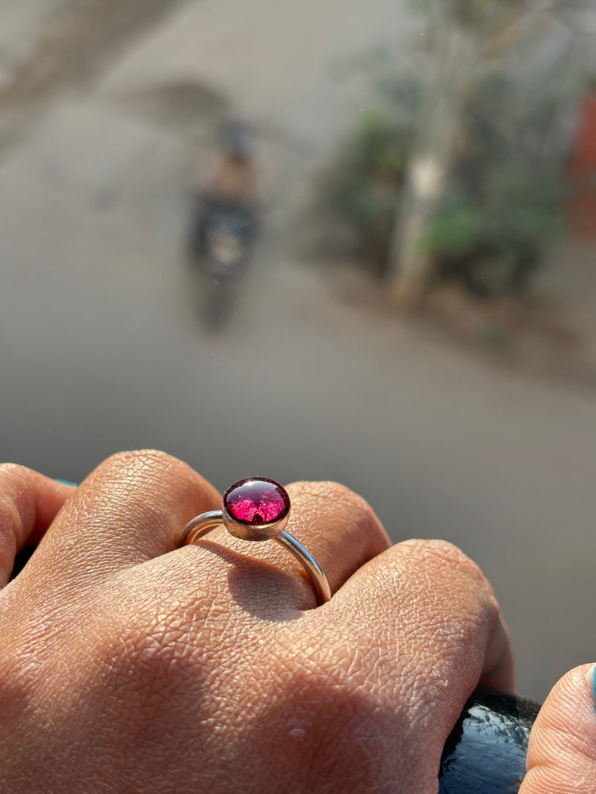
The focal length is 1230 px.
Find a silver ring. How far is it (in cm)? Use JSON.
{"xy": [259, 523], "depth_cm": 16.3}
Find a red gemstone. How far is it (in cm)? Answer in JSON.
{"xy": [257, 501], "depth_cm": 16.4}
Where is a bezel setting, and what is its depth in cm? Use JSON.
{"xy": [253, 495], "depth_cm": 16.4}
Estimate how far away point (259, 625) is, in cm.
16.0
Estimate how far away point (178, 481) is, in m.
0.175
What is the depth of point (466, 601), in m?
0.168
